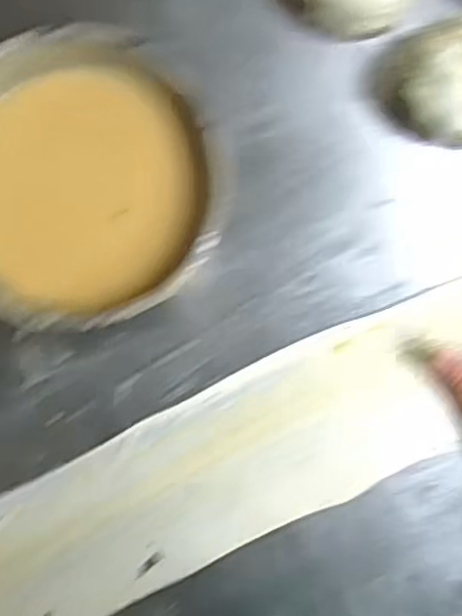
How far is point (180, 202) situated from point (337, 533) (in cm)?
23.5

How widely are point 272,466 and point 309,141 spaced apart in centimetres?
22.3

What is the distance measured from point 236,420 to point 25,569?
16.6 cm

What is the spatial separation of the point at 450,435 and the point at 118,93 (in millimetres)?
300

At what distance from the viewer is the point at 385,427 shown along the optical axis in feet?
1.45

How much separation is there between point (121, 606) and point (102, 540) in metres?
0.04

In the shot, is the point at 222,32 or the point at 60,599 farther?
the point at 222,32

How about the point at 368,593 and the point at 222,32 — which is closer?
the point at 368,593

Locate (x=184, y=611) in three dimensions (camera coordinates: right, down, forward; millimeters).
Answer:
(-30, 197, 431)

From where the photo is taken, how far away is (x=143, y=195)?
422 millimetres

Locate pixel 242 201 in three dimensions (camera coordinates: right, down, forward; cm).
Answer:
(0.9, -7.2, 47.0)

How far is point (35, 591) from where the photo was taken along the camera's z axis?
1.423 ft

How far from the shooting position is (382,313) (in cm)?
45.2

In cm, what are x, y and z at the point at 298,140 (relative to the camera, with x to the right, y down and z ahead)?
(4.7, -11.5, 47.2)

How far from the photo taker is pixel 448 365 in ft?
1.42

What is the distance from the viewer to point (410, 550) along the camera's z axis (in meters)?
0.43

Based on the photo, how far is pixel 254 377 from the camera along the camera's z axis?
450 millimetres

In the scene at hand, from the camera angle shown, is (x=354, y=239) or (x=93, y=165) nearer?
(x=93, y=165)

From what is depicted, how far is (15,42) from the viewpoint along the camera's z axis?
0.41 metres

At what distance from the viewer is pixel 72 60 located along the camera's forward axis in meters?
0.41

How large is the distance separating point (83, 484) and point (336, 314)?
0.660ft
